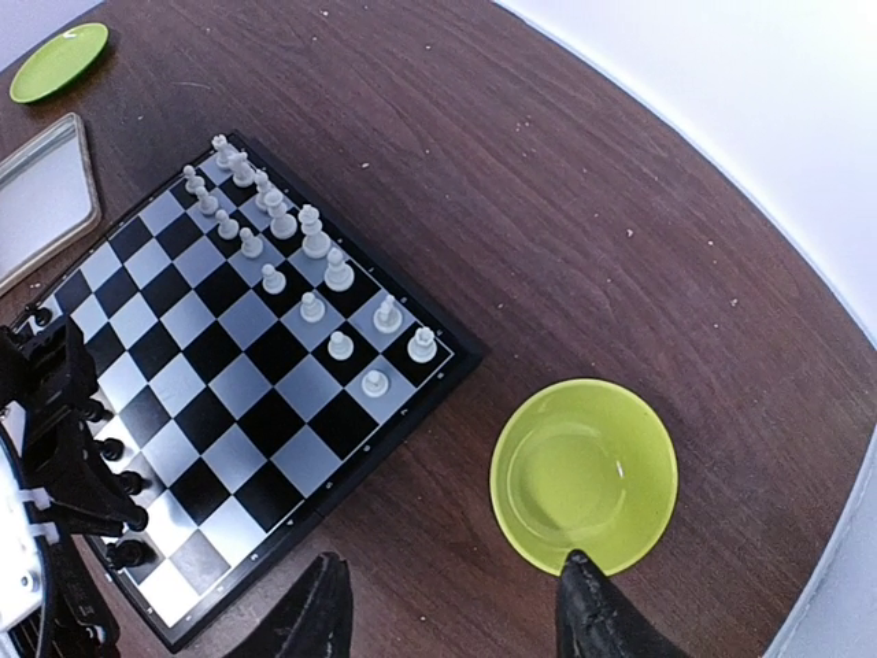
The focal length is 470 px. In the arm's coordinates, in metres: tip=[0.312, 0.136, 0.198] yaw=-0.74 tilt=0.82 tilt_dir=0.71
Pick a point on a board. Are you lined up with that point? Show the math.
Board: at (251, 431)
Where the gripper would land if lowered vertically: (415, 536)
Gap right in the image ≈ -0.101 m
Gap up in the image ≈ 0.061 m
Image right, in the arm's axes = (cos(yaw), sin(yaw)) = (cos(-0.74), sin(-0.74)) = (0.738, -0.674)
Image up, in the arm's axes = (-sin(yaw), cos(yaw)) = (0.674, 0.738)
Move = gap right · image right + gap up · image up = -0.101 · (0.738, -0.674) + 0.061 · (0.674, 0.738) = (-0.033, 0.113) m
Goal = tip + move = (0.312, 0.136) + (-0.033, 0.113) = (0.279, 0.249) m
Distance to move = √((-0.033)² + 0.113²) = 0.118 m
Lined up (within 0.02 m)? 0.118 ≥ 0.02, so no
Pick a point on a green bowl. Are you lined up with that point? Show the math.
Green bowl: at (583, 469)
Where the gripper would land if lowered vertically: (415, 536)
Gap right in the image ≈ 0.105 m
Gap up in the image ≈ 0.039 m
Image right, in the arm's axes = (cos(yaw), sin(yaw)) = (cos(-0.74), sin(-0.74)) = (0.738, -0.674)
Image up, in the arm's axes = (-sin(yaw), cos(yaw)) = (0.674, 0.738)
Move = gap right · image right + gap up · image up = 0.105 · (0.738, -0.674) + 0.039 · (0.674, 0.738) = (0.104, -0.042) m
Goal = tip + move = (0.312, 0.136) + (0.104, -0.042) = (0.416, 0.094) m
Distance to move = √(0.104² + (-0.042)²) = 0.112 m
Lined up (within 0.02 m)? 0.112 ≥ 0.02, so no
